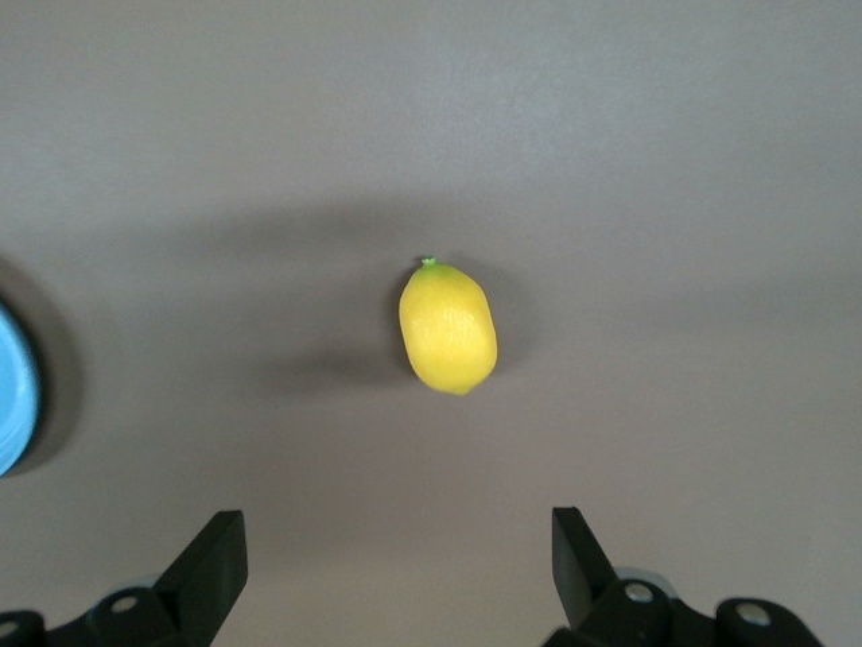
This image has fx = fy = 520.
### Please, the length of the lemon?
About 9.2cm

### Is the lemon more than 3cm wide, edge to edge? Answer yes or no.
Yes

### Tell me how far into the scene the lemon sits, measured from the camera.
About 32.0cm

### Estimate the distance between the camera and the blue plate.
About 37.3cm

